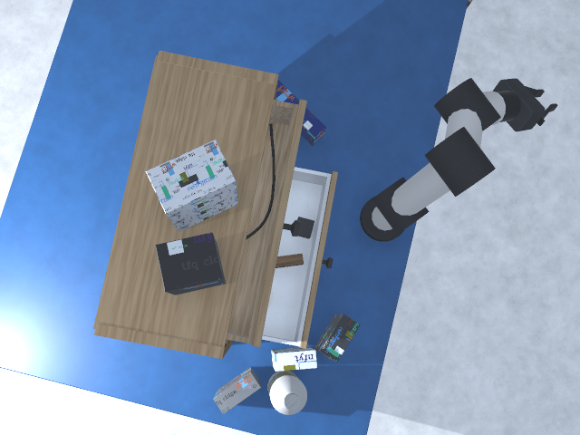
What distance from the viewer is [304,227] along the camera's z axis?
1584 mm

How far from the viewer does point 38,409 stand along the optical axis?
7.201ft

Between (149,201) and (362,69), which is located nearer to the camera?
(149,201)

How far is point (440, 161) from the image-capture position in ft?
3.894

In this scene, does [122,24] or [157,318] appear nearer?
[157,318]

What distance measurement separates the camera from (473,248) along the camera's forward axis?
2.358 meters

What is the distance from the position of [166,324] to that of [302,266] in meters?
0.641

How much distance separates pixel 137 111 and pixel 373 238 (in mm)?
647

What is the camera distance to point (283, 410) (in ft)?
4.529

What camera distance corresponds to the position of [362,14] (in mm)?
1733

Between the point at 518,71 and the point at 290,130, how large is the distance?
5.359 feet

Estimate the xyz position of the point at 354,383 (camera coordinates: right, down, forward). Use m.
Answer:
(0.150, 0.386, 1.597)

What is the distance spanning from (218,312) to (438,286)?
1454mm

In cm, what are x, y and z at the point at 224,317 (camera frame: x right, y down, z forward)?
(-9.7, 14.7, 101.2)

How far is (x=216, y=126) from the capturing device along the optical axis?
1054 millimetres

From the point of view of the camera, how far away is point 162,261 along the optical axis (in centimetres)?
88.9

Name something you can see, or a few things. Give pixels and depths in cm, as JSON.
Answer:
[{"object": "block", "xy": [289, 260], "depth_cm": 158.3}, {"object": "box", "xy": [236, 390], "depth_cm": 140.8}]

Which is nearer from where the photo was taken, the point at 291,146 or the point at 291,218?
the point at 291,146
